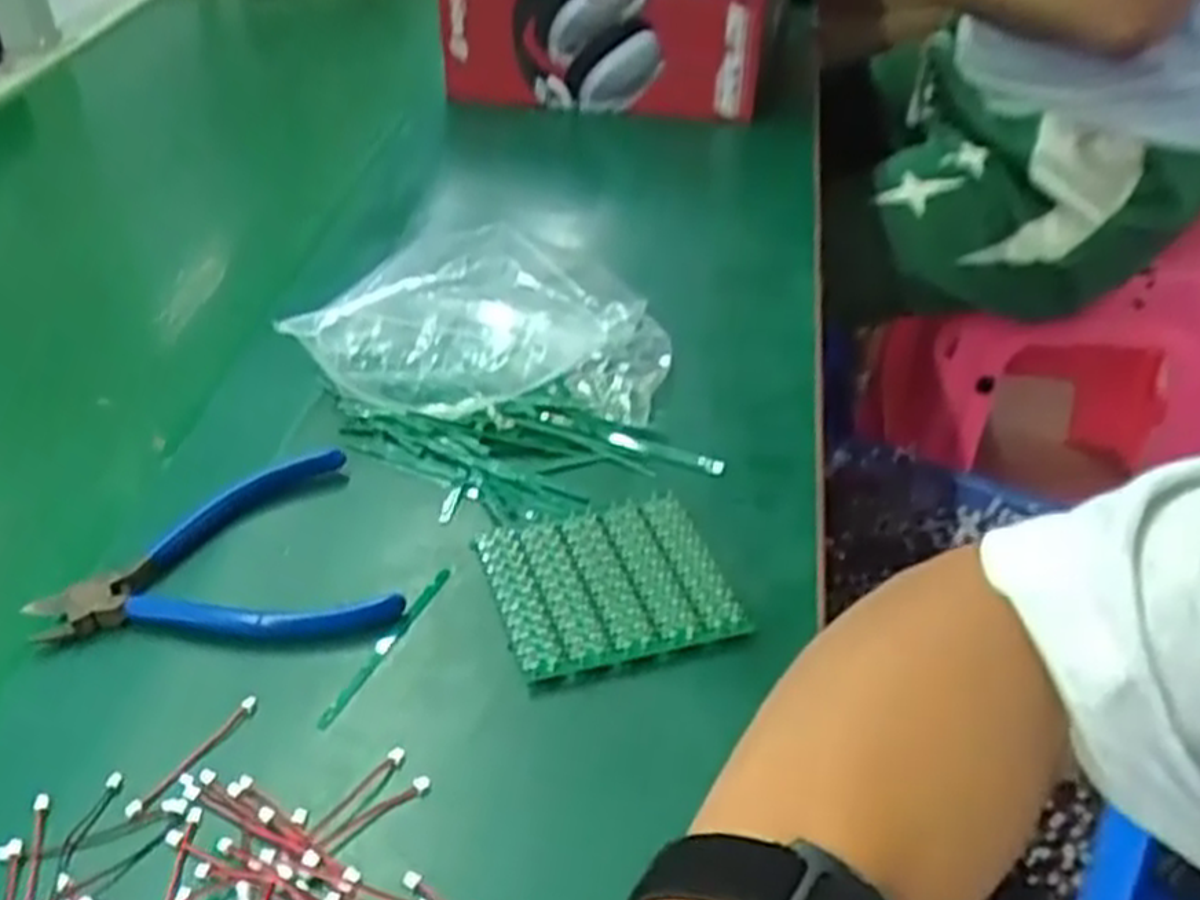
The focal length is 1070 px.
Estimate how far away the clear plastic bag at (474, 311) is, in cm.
52.2
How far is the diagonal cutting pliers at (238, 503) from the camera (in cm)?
43.7
